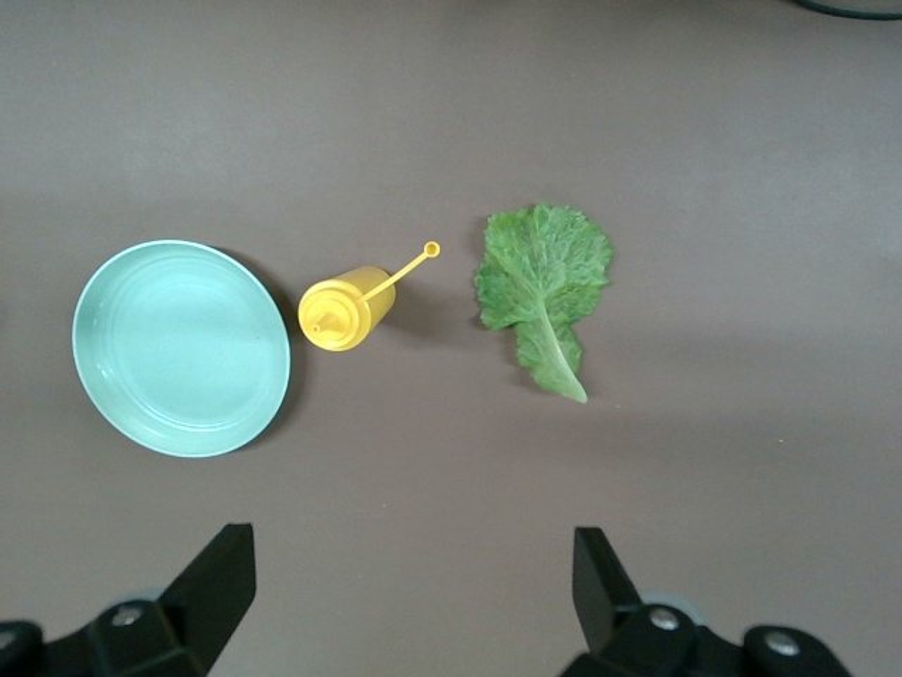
1. To place a cup beside the green lettuce leaf on the side away from the yellow squeeze bottle @ (340, 309), should it go right or left of the green lettuce leaf in the image?
A) right B) left
A
2. On a slide of this picture viewed from its printed side, which way from the yellow squeeze bottle @ (340, 309) is the green lettuce leaf, left or right?
A) left B) right
B
